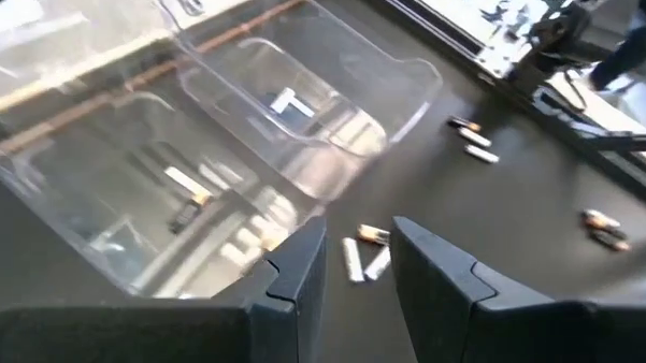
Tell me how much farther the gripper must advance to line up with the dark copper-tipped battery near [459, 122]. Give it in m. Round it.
0.39 m ahead.
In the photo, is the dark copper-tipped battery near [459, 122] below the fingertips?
Nope.
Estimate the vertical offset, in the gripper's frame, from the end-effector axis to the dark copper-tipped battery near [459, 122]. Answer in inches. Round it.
The gripper's vertical error to the dark copper-tipped battery near [459, 122], expressed in its own frame, is 2 in down.
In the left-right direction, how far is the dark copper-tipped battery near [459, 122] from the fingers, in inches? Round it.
Roughly 7 in right for the dark copper-tipped battery near [459, 122].
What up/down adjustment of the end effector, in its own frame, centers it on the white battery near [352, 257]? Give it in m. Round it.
The gripper's vertical error to the white battery near [352, 257], expressed in its own frame, is 0.14 m down.
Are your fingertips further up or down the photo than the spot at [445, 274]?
The fingertips are further up in the photo.
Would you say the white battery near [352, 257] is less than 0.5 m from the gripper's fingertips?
yep
